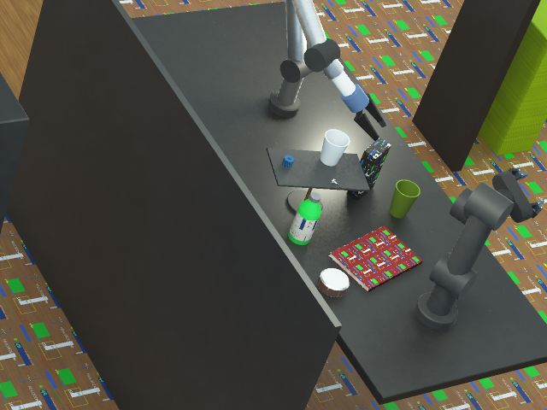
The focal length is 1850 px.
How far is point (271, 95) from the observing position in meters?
5.58

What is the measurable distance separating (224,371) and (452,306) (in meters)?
0.66

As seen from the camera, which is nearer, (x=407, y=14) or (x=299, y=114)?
(x=299, y=114)

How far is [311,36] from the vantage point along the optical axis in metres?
5.25

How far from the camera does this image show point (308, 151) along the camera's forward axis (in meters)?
5.25

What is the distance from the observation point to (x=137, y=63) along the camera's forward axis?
16.613ft

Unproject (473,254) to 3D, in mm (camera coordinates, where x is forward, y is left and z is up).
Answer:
(4919, -534, -133)

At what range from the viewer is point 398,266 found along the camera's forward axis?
17.043 feet

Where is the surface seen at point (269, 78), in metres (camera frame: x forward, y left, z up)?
(5.693, 0.012, 0.391)

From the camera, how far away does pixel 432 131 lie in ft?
22.40

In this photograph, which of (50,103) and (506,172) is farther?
(50,103)

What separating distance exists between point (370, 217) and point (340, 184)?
0.20 meters

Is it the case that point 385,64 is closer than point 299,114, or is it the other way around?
point 299,114

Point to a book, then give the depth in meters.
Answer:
(375, 259), 5.191 meters

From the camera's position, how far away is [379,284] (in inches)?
201.91

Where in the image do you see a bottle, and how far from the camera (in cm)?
(305, 219), 510.6 cm

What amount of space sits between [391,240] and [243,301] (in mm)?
664

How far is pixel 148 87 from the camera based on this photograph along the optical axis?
503.1 cm

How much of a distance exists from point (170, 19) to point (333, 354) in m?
1.19
